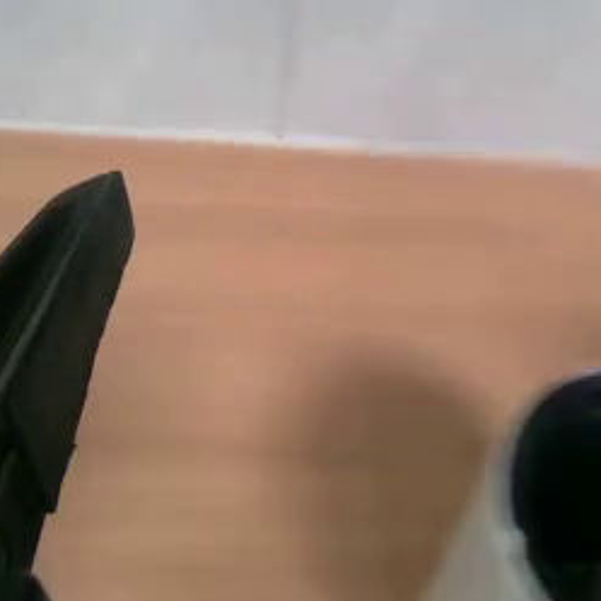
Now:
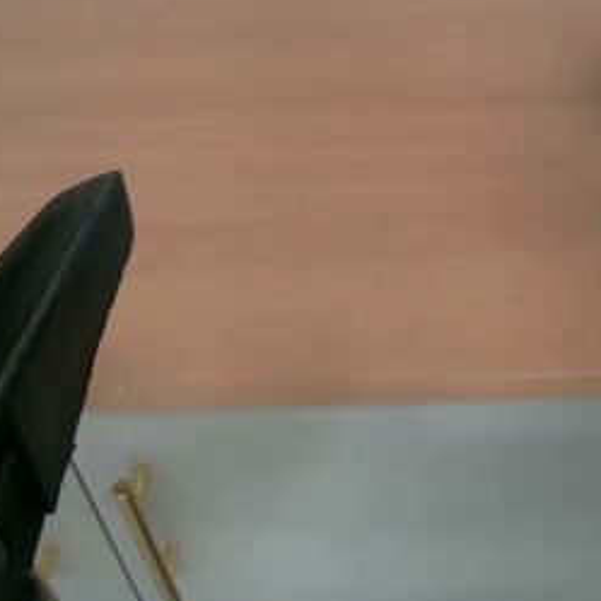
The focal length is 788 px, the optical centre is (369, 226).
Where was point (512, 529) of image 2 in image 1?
out of view
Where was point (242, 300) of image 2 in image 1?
out of view
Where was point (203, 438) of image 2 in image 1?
out of view
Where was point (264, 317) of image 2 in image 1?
out of view
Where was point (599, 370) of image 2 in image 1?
out of view
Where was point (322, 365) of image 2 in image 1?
out of view
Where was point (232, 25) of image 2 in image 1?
out of view
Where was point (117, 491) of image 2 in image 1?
out of view
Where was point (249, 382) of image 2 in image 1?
out of view
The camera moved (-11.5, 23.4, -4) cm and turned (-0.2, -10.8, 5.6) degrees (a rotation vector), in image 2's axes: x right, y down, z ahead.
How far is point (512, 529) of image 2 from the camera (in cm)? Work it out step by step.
In image 1: out of view, so can't triangulate
Depth by eye ≈ 52.3 cm
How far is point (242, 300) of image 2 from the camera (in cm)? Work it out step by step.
In image 1: out of view, so can't triangulate
Depth by eye ≈ 42.4 cm
